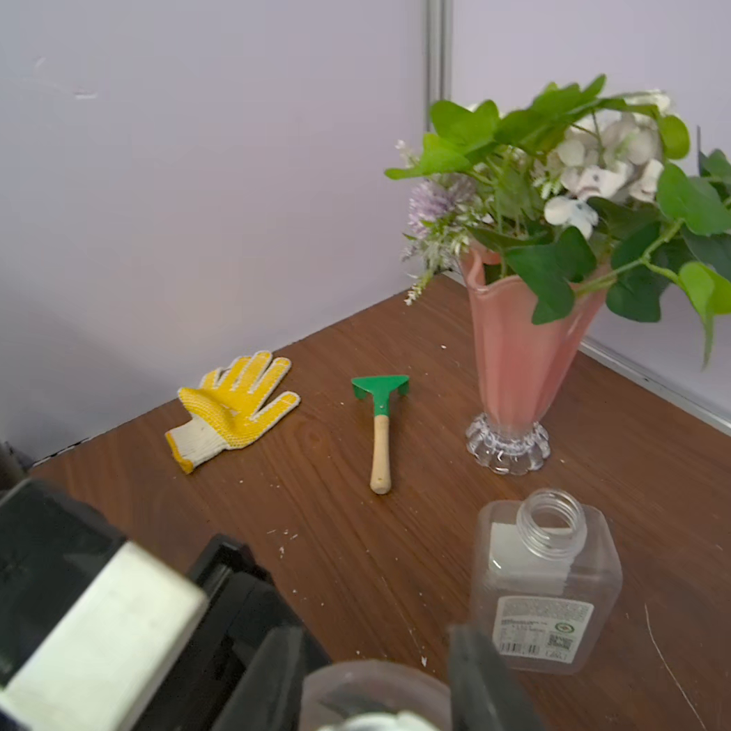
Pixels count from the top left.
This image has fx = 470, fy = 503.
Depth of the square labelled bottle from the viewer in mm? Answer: 294 mm
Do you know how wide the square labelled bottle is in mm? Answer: 96 mm
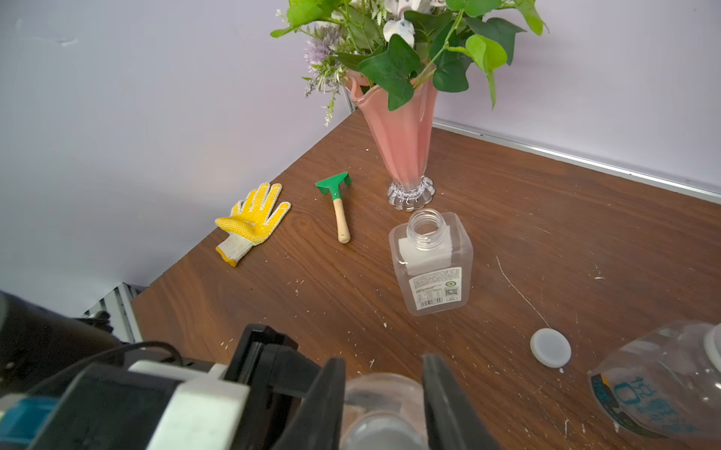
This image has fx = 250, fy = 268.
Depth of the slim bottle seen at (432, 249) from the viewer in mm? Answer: 266 mm
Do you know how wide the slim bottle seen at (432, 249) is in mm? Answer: 85 mm
